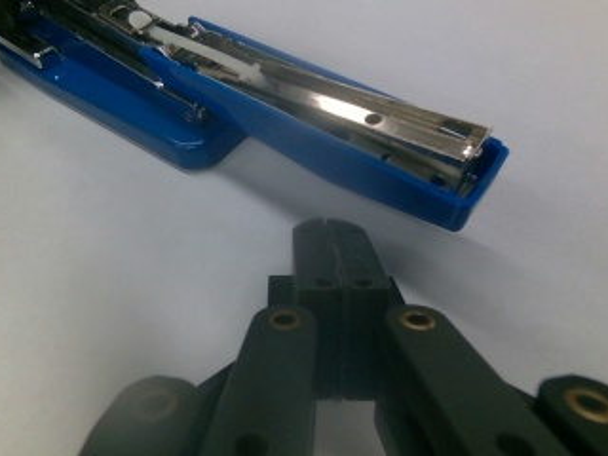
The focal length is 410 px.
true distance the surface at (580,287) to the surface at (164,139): 5.4 inches
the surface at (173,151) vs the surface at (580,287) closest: The surface at (580,287)
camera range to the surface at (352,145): 4.1 inches
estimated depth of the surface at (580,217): 5.2 inches
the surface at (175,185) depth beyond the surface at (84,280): 0.8 inches
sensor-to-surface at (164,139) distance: 5.5 inches
